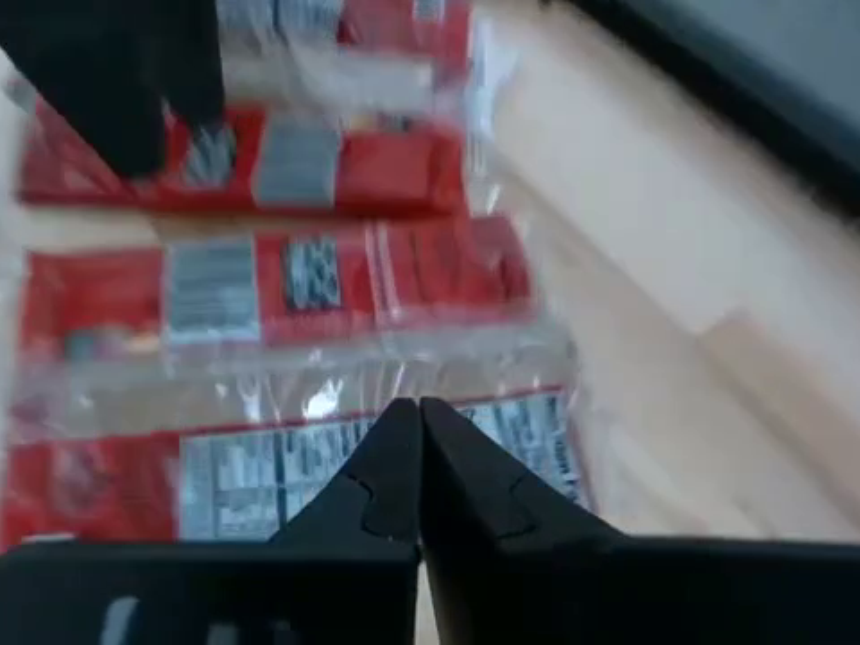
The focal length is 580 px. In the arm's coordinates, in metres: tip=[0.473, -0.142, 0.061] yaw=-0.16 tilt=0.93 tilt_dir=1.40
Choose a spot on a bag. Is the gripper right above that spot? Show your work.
Bag: pixel (300, 455)
Spot straight below the gripper: (391, 515)
Offset right in the picture: about -0.025 m
Offset up in the picture: about 0.012 m
Picture right, in the arm's axes = (cos(yaw), sin(yaw)) = (cos(-0.16), sin(-0.16)) = (0.987, -0.159)
Picture up, in the arm's axes = (-sin(yaw), cos(yaw)) = (0.159, 0.987)
Move = offset right * picture right + offset up * picture up = -0.025 * (0.987, -0.159) + 0.012 * (0.159, 0.987) = (-0.023, 0.016) m
Goal = tip + move = (0.473, -0.142) + (-0.023, 0.016) = (0.450, -0.126) m
Distance to move = sqrt((-0.023)^2 + 0.016^2) = 0.028 m
Lined up (within 0.02 m)? 0.028 >= 0.02, so no
